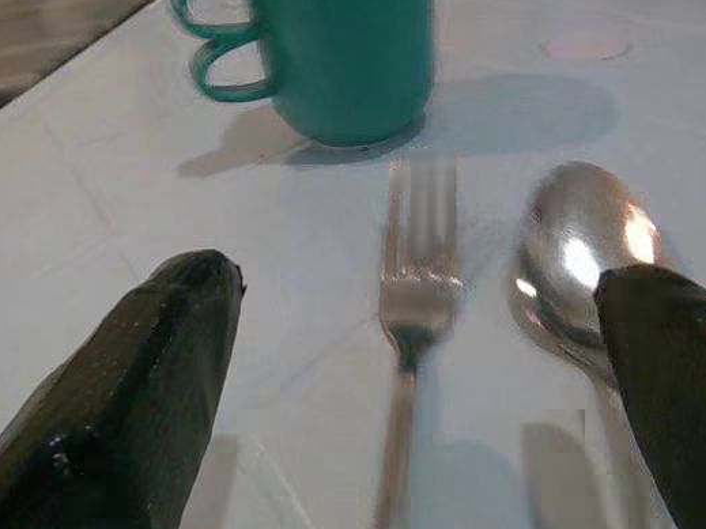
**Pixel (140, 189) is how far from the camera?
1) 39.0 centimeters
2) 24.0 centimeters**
2

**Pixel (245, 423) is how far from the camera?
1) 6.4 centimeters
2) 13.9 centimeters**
2

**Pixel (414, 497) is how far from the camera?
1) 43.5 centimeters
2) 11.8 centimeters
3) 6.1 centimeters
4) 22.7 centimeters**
2

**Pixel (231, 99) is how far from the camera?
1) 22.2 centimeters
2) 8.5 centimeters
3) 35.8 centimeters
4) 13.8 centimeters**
1

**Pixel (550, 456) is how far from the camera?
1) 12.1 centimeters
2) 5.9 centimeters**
1

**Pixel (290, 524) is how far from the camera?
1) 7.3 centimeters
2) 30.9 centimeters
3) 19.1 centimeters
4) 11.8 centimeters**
4

